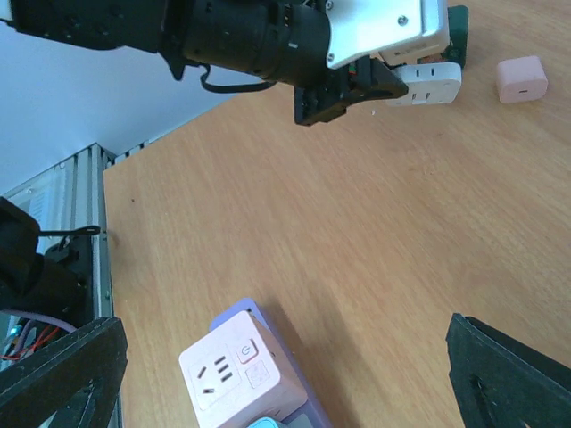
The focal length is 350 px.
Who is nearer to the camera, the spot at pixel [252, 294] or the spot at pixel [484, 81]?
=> The spot at pixel [252, 294].
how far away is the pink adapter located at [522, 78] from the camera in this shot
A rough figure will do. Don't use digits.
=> Thirty-seven centimetres.
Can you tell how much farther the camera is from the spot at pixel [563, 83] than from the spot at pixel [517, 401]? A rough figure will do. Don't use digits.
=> Thirty-one centimetres.
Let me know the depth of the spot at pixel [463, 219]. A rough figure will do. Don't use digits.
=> Thirty-three centimetres.
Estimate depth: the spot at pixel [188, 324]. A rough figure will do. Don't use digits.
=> Thirty-six centimetres.
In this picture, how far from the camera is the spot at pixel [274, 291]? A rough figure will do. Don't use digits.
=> Thirty-five centimetres.
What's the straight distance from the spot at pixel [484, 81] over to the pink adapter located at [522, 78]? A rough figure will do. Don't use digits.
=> Six centimetres.
